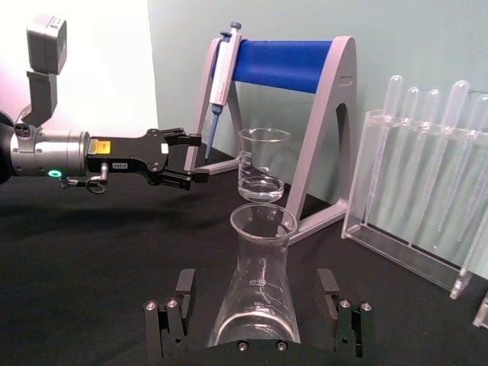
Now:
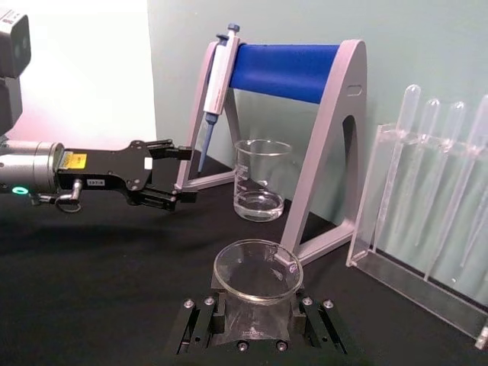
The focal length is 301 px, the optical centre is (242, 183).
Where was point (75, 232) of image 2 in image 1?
[96, 215]
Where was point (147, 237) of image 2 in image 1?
[162, 217]
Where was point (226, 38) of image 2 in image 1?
[229, 35]
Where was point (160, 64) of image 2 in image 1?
[161, 60]
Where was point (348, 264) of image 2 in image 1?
[343, 237]
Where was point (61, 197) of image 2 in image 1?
[91, 178]
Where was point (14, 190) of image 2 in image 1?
[49, 173]
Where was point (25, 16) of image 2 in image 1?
[65, 21]
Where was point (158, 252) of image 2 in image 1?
[173, 230]
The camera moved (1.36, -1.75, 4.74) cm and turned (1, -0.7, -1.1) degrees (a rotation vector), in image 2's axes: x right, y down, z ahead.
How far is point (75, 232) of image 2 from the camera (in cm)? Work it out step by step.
In image 1: (96, 215)
Lens distortion: small
Corrected for the turn = (96, 215) rotated by (-1, 0.7, 1.1) degrees = (100, 217)
Shift in x = 100 − 75 = 25 px
Pixels from centre = 100 − 242 = -142 px
Depth = (focal length × move right − pixels from centre × move ahead) ÷ shift = (301 × 1.36 − (-142) × 4.74) ÷ 25 = (409.36 − (-673.08)) ÷ 25 = 1082.44 ÷ 25 = 43.3 cm
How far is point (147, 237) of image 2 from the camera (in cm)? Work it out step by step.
In image 1: (162, 217)
Lens distortion: small
Corrected for the turn = (162, 217) rotated by (-1, 0.7, 1.1) degrees = (165, 221)
Shift in x = 165 − 147 = 18 px
Pixels from centre = 165 − 242 = -77 px
Depth = (focal length × move right − pixels from centre × move ahead) ÷ shift = (301 × 1.36 − (-77) × 4.74) ÷ 18 = (409.36 − (-364.98)) ÷ 18 = 774.34 ÷ 18 = 43.0 cm
